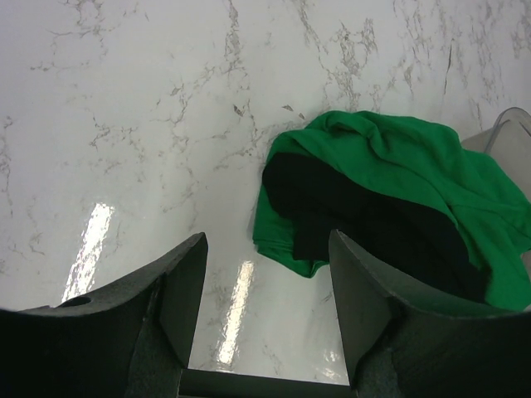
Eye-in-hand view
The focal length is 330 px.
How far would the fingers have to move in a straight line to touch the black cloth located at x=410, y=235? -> Looks like 23.0cm.
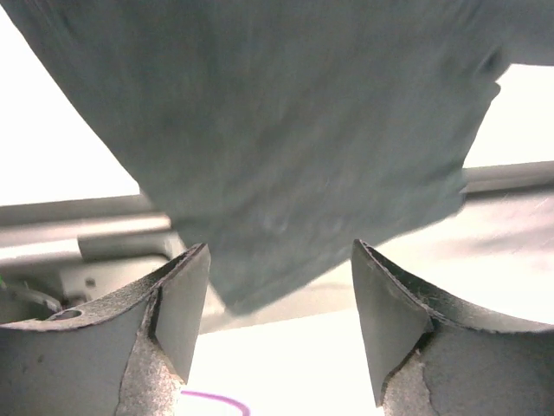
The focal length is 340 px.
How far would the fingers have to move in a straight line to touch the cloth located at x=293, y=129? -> Looks like 7.9cm.
